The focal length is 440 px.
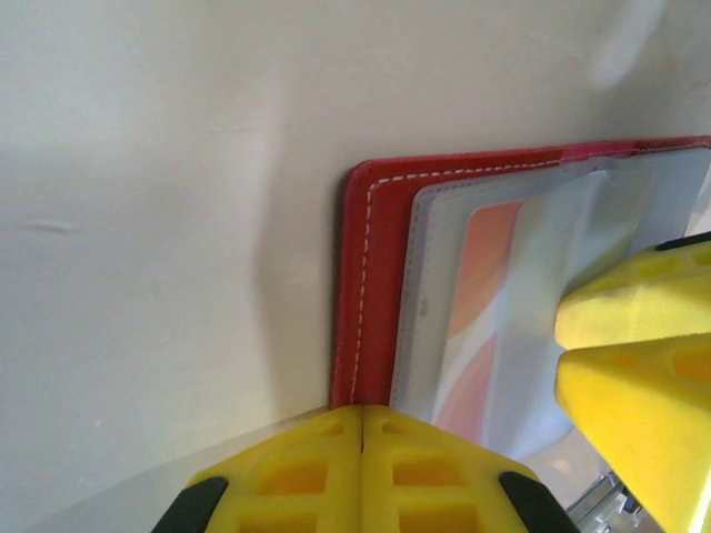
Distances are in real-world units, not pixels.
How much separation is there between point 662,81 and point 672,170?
3.4 cm

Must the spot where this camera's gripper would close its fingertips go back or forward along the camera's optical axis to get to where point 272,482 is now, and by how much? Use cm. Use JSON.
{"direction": "back", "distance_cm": 2.5}

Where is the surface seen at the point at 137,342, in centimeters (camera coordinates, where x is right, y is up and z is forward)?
(-3.1, -1.1, 6.2)

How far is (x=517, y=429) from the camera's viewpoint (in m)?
0.143

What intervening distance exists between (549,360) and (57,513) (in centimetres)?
12.9

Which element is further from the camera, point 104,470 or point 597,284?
point 597,284

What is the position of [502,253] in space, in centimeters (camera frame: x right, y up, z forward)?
(3.4, 0.3, 10.0)

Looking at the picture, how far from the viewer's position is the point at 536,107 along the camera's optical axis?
0.096m

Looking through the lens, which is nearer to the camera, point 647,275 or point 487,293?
point 487,293

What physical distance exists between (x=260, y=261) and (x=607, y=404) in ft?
0.255

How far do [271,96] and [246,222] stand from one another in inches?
0.72

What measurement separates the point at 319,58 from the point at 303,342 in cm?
4.8

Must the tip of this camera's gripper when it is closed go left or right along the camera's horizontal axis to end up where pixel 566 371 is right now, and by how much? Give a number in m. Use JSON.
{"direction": "right", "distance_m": 0.047}

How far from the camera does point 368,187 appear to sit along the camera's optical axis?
0.237 ft

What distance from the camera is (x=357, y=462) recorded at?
0.068 meters

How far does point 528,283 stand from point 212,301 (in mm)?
81

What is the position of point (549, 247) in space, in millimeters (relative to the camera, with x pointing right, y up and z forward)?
(50, 5, 113)

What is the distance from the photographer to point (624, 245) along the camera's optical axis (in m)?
0.144

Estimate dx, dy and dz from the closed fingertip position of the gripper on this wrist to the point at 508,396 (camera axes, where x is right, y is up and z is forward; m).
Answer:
(0.044, -0.004, 0.036)

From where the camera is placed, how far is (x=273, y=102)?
6.1 centimetres

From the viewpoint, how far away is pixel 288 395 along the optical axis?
8.3 centimetres

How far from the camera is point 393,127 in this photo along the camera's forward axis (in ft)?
0.245

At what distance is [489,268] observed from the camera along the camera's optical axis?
0.099 metres

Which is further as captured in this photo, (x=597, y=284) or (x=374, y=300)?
(x=597, y=284)

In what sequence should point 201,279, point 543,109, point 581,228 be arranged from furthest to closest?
point 581,228, point 543,109, point 201,279

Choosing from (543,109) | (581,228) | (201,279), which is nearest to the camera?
(201,279)

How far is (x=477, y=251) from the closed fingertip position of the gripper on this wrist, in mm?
45
